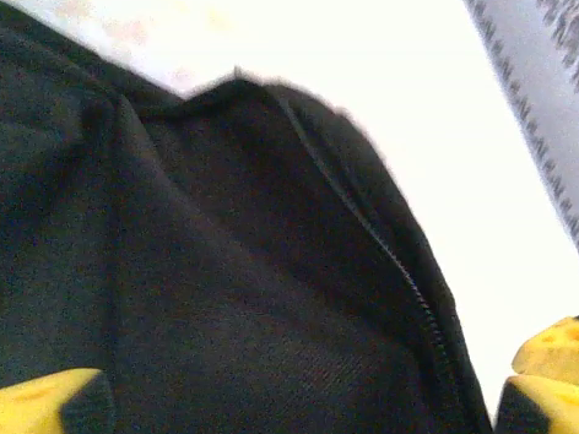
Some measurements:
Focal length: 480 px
Depth reading at the point at (82,359)?

270 millimetres

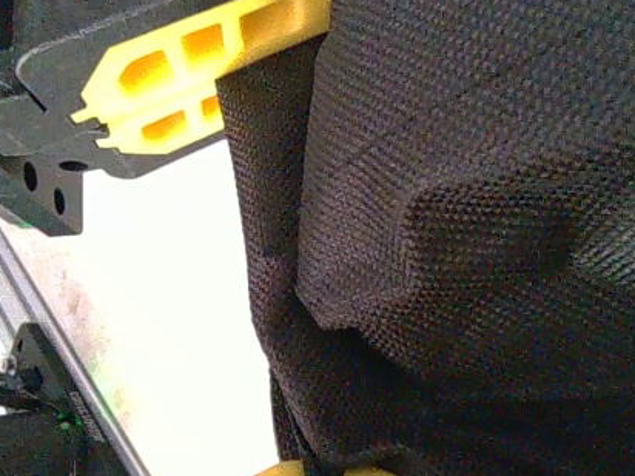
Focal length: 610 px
Depth reading at the point at (572,267)?

77 millimetres

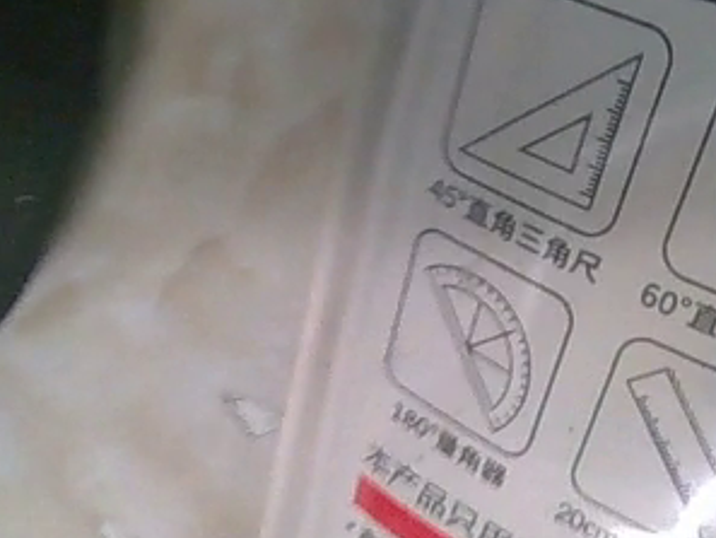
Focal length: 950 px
Depth reading at the point at (225,95)?

142 millimetres

